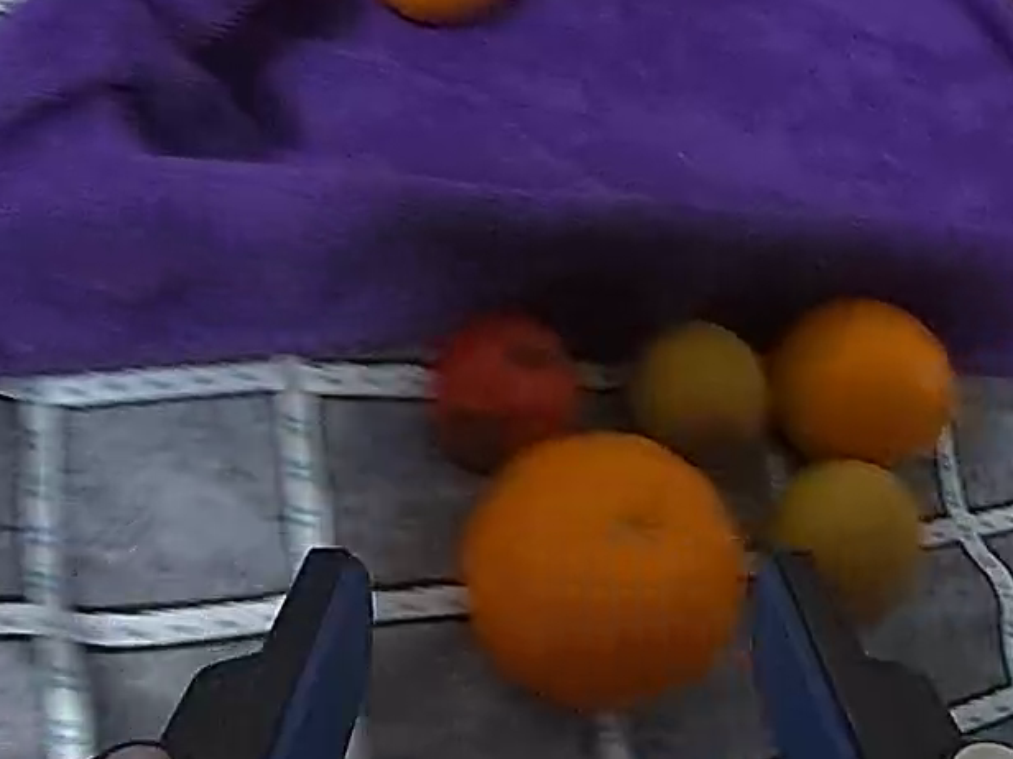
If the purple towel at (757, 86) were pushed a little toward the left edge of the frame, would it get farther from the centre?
no
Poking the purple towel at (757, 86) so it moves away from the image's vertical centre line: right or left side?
left
